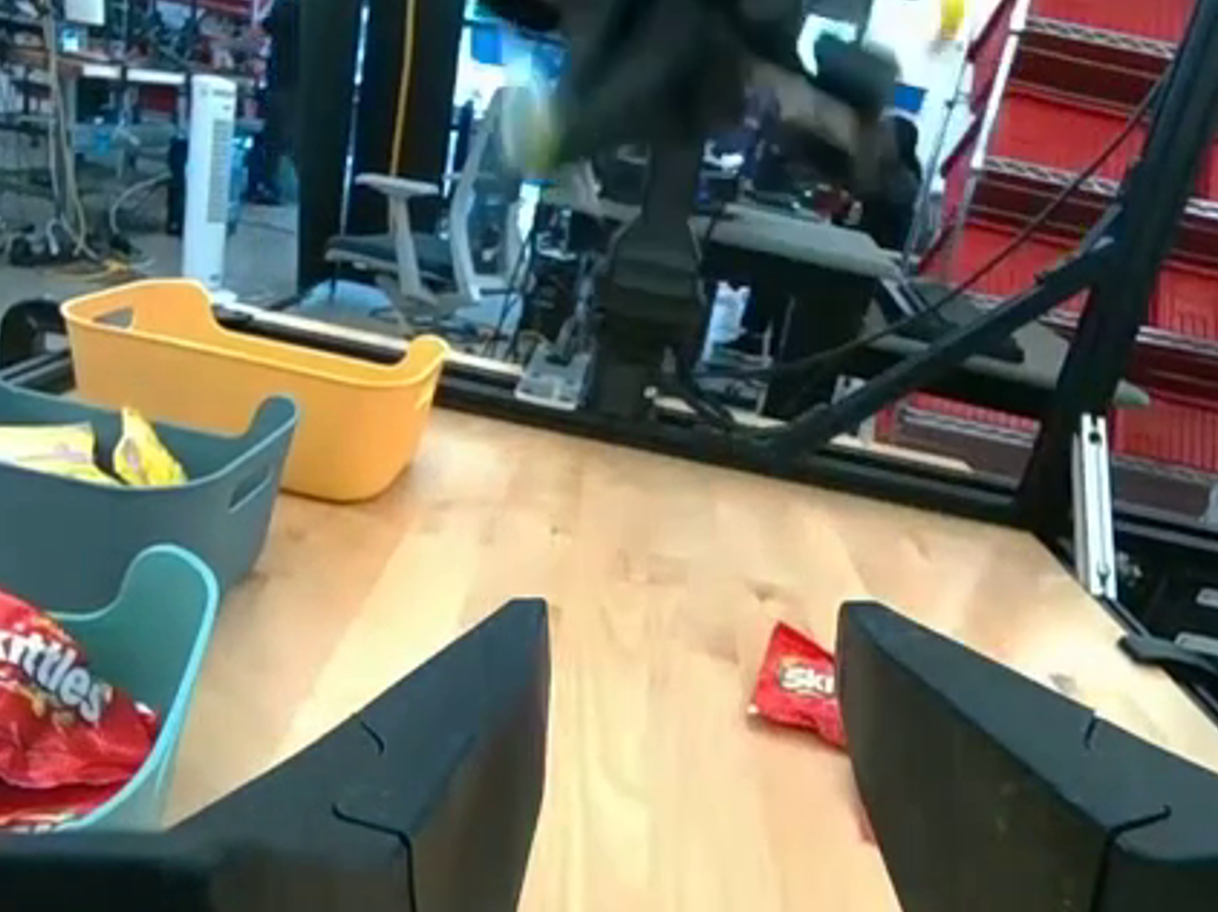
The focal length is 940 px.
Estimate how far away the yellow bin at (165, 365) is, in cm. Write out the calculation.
Real size ≈ 19.4 cm
Opposite edges: (72, 347), (424, 429)
Size in pixels = sqrt((424 - 72)^2 + (429 - 347)^2) = 361 px
Depth = focal length * real size / size in pixels = 940 * 19.4 / 361 = 50.5 cm
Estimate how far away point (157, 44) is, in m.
4.010
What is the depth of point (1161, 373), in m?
2.934
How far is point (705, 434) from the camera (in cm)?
76.7
